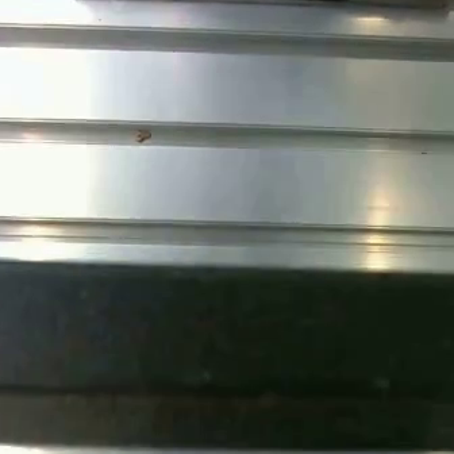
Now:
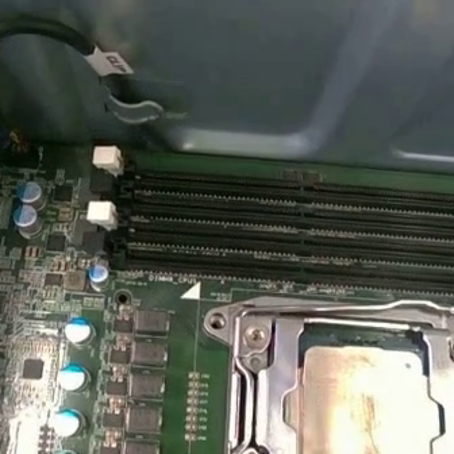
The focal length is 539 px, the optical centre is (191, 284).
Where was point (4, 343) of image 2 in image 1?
out of view
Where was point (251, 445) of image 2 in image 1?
out of view
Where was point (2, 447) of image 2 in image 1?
out of view
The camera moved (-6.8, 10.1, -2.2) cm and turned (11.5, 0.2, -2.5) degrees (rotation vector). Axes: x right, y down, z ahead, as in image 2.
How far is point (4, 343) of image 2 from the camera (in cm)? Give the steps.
In image 1: out of view, so can't triangulate
Depth ≈ 17.5 cm
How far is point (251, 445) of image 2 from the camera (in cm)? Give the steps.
In image 1: out of view, so can't triangulate
Depth ≈ 16.5 cm
